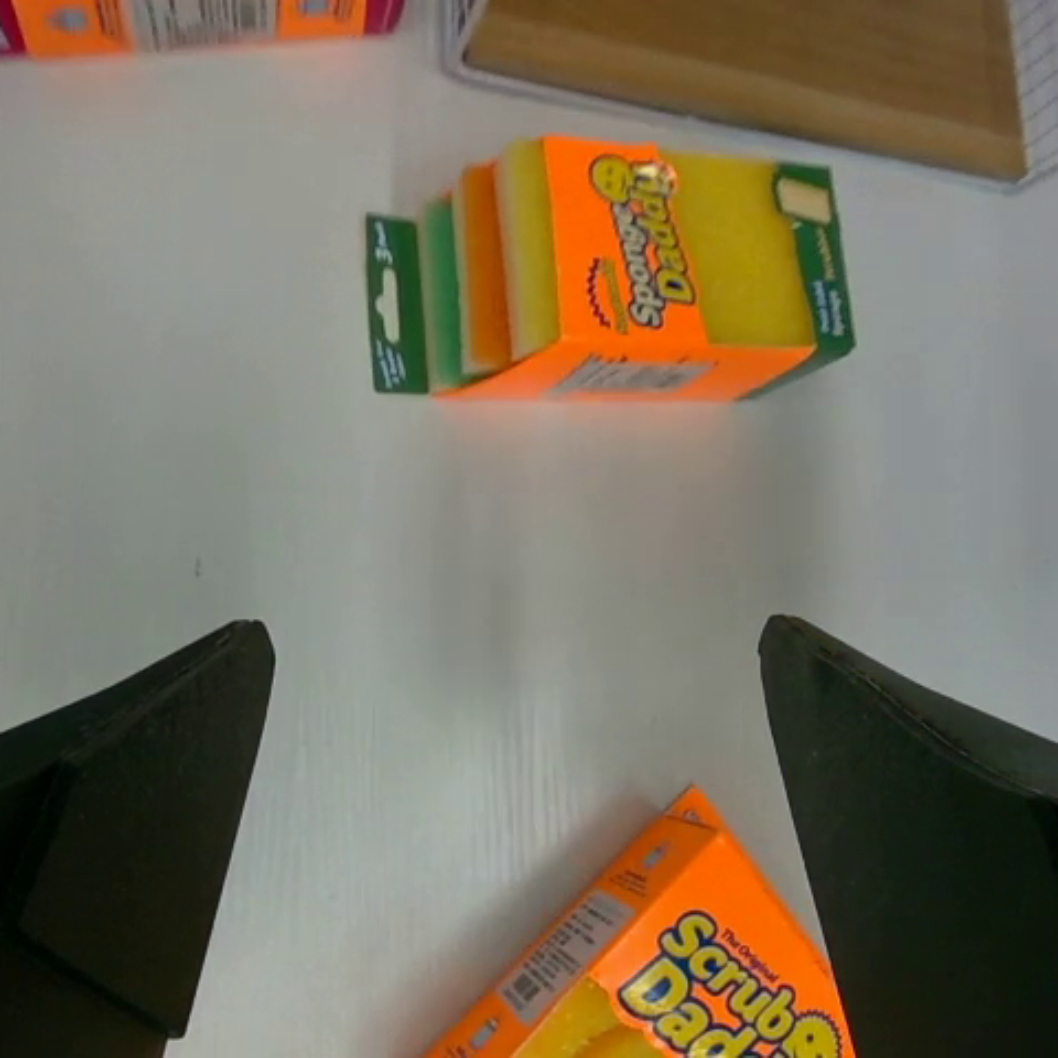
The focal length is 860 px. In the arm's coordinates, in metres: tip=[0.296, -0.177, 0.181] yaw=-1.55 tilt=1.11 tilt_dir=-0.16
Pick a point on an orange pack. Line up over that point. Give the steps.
Orange pack: at (679, 957)
Spot straight below the gripper: (355, 675)
Gap right in the picture ≈ 0.102 m
Gap up in the picture ≈ -0.090 m
Picture right, in the arm's axes = (cos(yaw), sin(yaw)) = (cos(-1.55), sin(-1.55)) = (0.021, -1.000)
Picture up, in the arm's axes = (-sin(yaw), cos(yaw)) = (1.000, 0.021)
Move = gap right × picture right + gap up × picture up = 0.102 × (0.021, -1.000) + (-0.090) × (1.000, 0.021) = (-0.088, -0.104) m
Goal = tip + move = (0.296, -0.177) + (-0.088, -0.104) = (0.208, -0.281) m
Distance to move = √((-0.088)² + (-0.104)²) = 0.136 m
Lined up before moving (within 0.02 m)? 0.136 ≥ 0.02, so no
